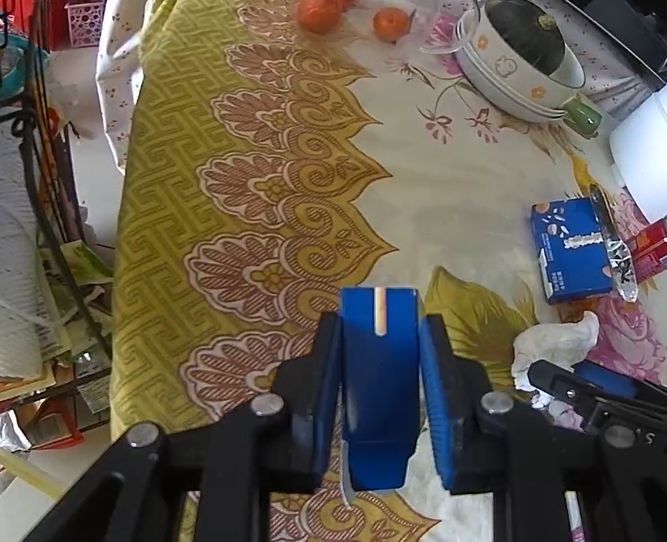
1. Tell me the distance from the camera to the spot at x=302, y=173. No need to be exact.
264 millimeters.
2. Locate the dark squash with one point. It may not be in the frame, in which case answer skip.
x=527, y=29
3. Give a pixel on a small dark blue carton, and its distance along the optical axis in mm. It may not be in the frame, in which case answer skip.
x=378, y=392, 113 millimeters
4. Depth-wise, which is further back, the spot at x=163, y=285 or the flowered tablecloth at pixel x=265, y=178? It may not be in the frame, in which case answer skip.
The flowered tablecloth at pixel x=265, y=178.
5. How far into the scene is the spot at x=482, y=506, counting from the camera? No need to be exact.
217 millimeters.
